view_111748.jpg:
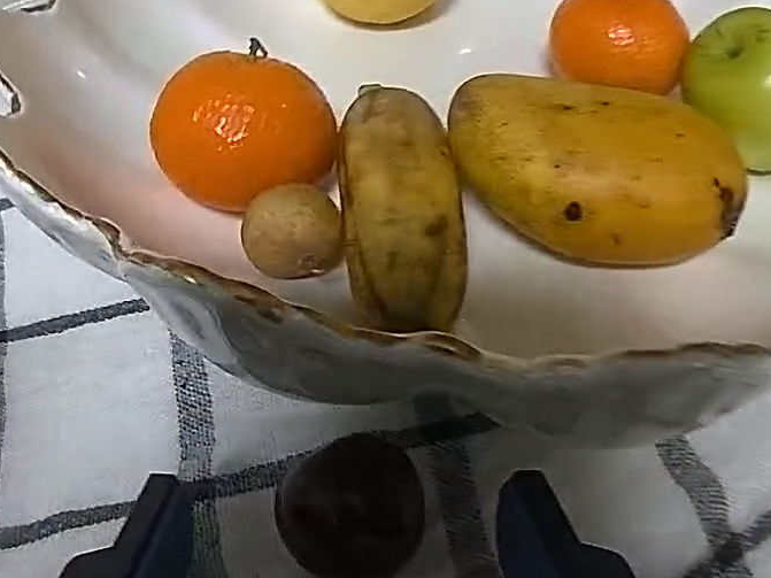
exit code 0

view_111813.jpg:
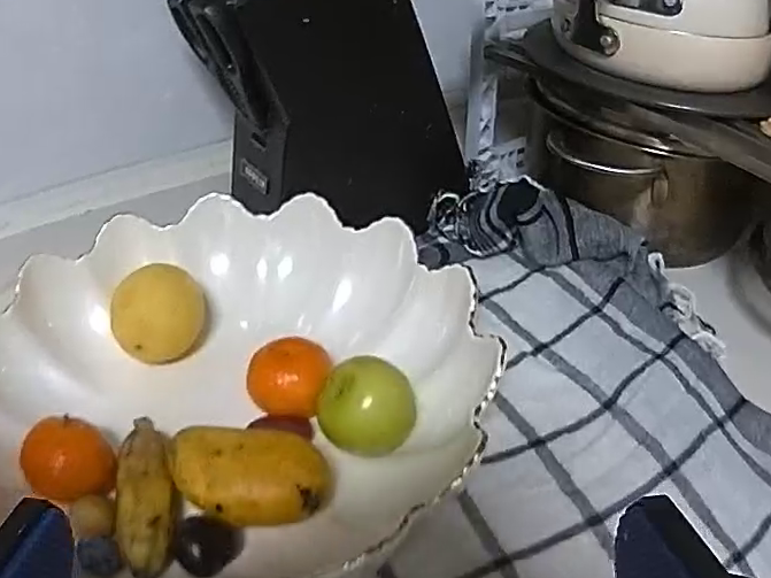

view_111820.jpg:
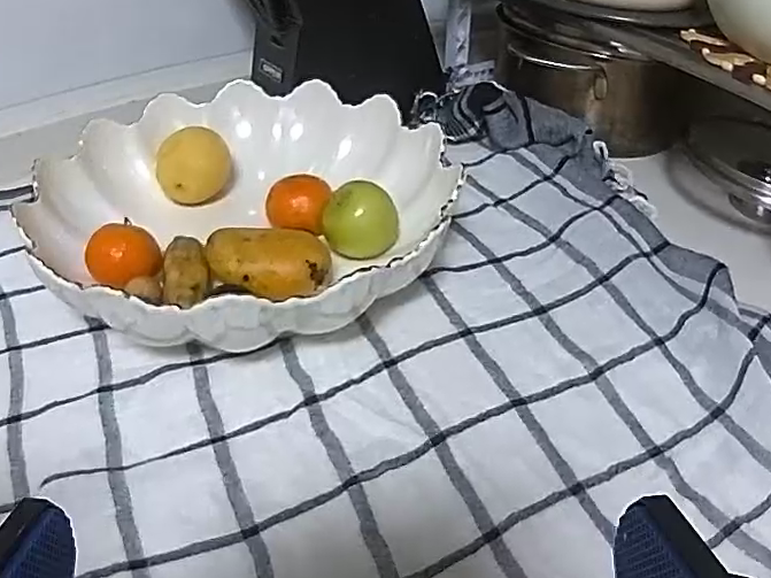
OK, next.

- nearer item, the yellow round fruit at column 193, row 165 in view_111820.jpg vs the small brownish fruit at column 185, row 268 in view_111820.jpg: the small brownish fruit
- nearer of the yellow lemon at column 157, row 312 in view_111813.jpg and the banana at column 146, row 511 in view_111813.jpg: the banana
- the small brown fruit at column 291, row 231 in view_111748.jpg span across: 23mm
